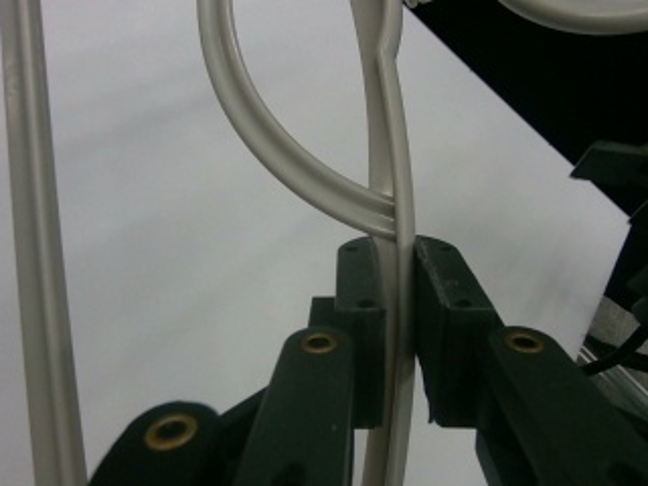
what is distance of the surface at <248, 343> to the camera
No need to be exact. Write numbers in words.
twenty-five centimetres
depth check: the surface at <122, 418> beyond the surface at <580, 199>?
no
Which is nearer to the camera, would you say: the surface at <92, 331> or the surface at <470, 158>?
the surface at <92, 331>
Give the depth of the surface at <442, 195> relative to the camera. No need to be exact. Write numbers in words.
thirty-seven centimetres
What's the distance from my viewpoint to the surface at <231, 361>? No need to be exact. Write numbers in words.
twenty-five centimetres
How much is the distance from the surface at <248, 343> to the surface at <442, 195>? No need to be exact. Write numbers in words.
twenty-one centimetres
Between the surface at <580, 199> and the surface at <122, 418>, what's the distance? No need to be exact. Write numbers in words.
forty-six centimetres
